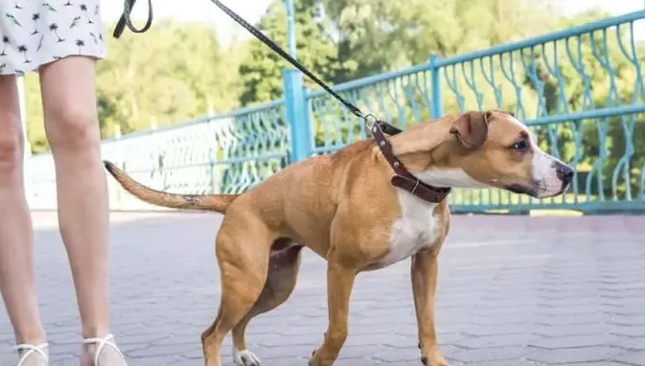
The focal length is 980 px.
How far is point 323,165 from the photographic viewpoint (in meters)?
3.26

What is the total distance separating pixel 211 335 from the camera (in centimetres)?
327

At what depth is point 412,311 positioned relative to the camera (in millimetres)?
4824

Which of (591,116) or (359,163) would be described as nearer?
(359,163)

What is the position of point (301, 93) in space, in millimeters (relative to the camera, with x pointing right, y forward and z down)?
(-347, 16054, -1474)

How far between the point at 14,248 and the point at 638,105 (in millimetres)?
7703

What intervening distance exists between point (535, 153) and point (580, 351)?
0.86 m

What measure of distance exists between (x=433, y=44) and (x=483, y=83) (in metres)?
32.9

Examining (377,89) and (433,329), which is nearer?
(433,329)

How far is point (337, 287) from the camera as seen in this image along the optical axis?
305cm

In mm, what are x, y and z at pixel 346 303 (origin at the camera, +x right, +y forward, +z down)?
(75, 3075, 378)

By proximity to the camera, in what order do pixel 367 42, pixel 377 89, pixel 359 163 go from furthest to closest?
pixel 367 42 → pixel 377 89 → pixel 359 163

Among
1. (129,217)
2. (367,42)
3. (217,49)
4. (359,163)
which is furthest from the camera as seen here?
(217,49)

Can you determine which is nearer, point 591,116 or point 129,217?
point 591,116

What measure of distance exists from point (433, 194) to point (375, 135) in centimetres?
29

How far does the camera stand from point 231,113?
1927 centimetres

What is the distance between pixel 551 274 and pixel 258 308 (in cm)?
294

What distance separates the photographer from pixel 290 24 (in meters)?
25.2

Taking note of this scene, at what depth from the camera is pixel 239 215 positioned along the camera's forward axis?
3.28 meters

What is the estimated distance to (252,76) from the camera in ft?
148

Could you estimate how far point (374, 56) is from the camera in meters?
49.3

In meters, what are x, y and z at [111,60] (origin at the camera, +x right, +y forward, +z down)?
(-12.26, 56.65, -7.11)

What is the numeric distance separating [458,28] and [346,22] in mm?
6028
